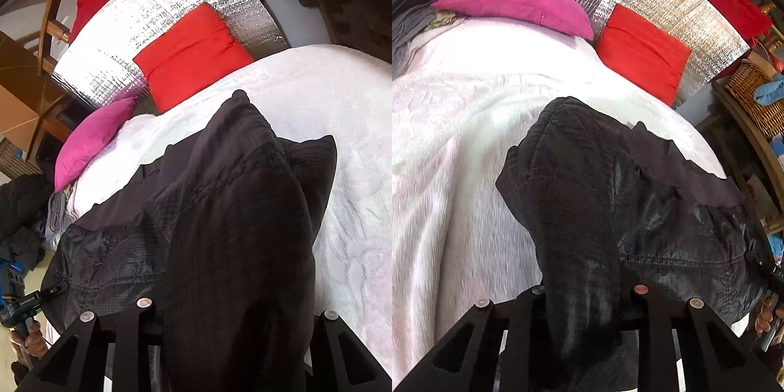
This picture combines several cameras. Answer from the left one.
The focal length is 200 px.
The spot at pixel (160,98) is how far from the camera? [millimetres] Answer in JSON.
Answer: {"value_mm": 649}
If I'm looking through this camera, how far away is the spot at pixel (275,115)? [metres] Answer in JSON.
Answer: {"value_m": 0.255}
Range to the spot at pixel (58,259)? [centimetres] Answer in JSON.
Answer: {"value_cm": 31.5}
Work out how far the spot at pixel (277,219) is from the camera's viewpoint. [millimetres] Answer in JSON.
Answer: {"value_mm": 84}
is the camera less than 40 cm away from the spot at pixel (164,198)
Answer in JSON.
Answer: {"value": true}
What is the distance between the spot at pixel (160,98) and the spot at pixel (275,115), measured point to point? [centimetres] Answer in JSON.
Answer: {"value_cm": 52.7}
